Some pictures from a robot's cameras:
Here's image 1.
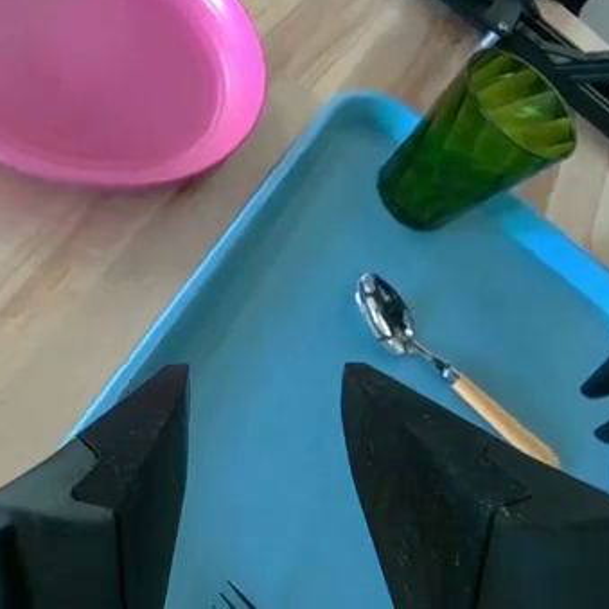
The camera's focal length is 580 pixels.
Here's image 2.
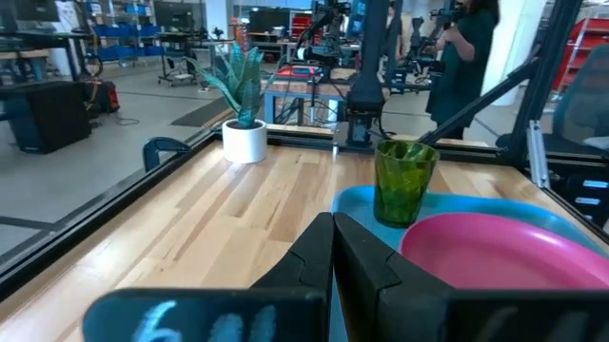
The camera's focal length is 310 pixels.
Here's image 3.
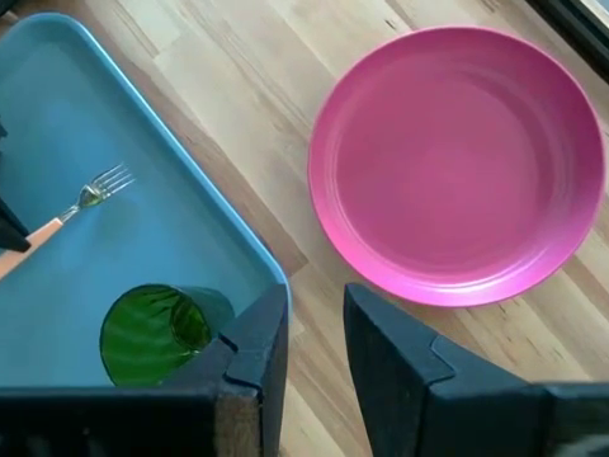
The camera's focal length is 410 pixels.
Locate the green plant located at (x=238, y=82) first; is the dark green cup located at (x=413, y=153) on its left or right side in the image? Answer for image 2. right
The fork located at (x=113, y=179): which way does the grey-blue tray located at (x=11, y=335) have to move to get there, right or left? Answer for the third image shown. right
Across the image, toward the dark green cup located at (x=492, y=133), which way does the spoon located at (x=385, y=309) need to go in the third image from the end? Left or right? right
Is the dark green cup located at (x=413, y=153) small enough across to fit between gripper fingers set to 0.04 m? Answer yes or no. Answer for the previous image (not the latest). no
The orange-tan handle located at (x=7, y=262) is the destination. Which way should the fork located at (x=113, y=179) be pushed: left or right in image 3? left
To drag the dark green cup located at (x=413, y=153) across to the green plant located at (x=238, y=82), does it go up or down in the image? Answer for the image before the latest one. up
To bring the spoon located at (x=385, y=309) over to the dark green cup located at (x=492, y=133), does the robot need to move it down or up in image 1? up
